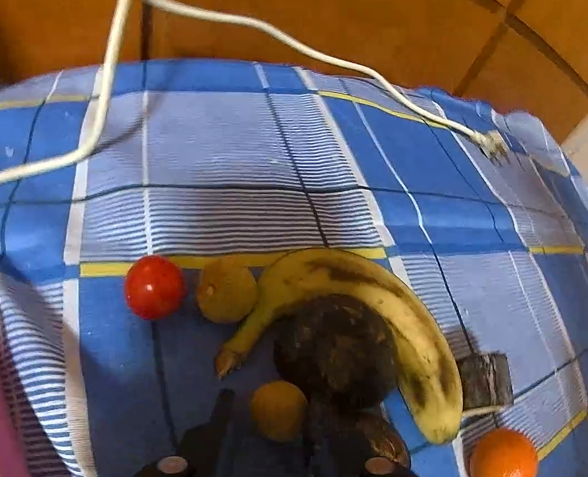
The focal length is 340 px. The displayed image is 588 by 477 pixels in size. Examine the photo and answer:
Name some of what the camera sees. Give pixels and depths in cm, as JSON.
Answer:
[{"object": "red tomato", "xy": [154, 287], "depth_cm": 12.1}, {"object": "dark cut chunk", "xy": [486, 381], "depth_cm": 13.5}, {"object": "small greenish-yellow fruit", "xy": [227, 292], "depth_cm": 13.1}, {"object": "dark round fruit", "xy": [335, 359], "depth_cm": 12.3}, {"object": "small yellow fruit", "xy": [279, 410], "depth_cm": 10.9}, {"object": "blue checked cloth", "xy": [220, 155], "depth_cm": 20.3}]

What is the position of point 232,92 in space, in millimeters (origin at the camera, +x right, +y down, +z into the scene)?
(-45, -116, 248)

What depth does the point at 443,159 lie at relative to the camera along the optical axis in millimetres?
292

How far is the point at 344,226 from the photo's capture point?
0.655ft

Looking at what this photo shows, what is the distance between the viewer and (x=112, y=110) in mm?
203

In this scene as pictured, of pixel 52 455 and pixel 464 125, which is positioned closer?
pixel 52 455

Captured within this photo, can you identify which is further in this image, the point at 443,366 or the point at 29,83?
the point at 29,83

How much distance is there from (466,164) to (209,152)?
0.246 meters

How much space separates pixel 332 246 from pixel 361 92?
189 millimetres

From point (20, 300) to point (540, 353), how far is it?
0.319 meters

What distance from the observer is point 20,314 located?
10.1 centimetres

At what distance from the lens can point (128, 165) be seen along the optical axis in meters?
0.177

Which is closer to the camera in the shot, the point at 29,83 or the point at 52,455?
the point at 52,455

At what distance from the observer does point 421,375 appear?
0.452 ft

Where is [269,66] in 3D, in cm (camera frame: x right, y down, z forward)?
(-1.9, -15.7, 28.2)

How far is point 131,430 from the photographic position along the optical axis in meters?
0.096

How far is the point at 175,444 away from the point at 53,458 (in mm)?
49

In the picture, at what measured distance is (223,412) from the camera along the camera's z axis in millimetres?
89
